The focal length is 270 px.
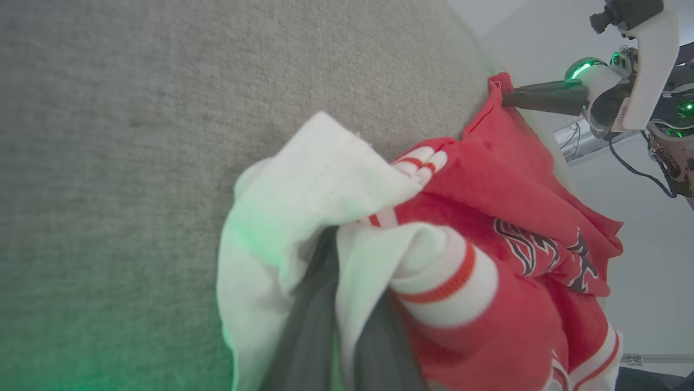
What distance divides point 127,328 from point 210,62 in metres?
0.080

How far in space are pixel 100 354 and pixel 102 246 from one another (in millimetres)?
24

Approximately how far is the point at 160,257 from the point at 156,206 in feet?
0.043

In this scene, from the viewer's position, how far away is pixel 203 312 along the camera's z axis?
0.231 feet

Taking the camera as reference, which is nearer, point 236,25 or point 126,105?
point 126,105

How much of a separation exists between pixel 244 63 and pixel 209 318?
0.082m

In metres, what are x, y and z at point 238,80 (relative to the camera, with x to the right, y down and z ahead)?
(-0.036, -0.036, 0.090)

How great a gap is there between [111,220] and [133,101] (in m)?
0.032

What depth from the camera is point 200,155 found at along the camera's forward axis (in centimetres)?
7.7

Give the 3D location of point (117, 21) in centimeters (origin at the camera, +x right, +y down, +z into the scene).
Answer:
(-6.6, -4.8, 7.3)

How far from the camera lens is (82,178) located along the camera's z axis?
2.39 inches

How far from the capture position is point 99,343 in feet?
0.187

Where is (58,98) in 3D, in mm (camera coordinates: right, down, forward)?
(-70, -21, 61)

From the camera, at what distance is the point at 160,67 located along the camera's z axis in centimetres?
7.7

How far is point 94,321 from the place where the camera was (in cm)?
5.7

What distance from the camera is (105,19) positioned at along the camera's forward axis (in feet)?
0.235

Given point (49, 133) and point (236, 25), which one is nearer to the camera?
point (49, 133)

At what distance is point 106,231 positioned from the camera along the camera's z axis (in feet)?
0.202

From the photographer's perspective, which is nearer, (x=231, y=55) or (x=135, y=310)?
(x=135, y=310)

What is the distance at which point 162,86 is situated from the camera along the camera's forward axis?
0.250 feet

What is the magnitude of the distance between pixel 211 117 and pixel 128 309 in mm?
56
